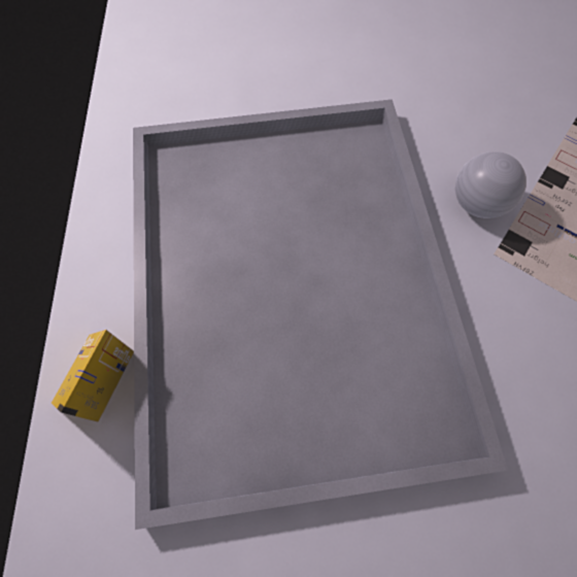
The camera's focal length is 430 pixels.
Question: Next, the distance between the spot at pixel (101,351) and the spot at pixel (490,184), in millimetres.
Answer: 229mm

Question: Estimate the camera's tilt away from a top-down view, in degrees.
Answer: 23°

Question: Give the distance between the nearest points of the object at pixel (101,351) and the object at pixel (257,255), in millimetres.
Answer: 4mm

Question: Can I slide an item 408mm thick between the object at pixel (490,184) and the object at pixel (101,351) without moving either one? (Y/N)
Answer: N

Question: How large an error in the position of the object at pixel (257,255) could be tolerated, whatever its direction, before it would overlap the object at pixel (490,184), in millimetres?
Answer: 21mm

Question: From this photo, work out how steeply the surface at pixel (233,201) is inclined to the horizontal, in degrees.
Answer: 0°

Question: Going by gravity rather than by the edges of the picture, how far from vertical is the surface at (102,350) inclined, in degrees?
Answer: 1°

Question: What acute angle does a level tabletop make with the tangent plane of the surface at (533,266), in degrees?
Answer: 0°

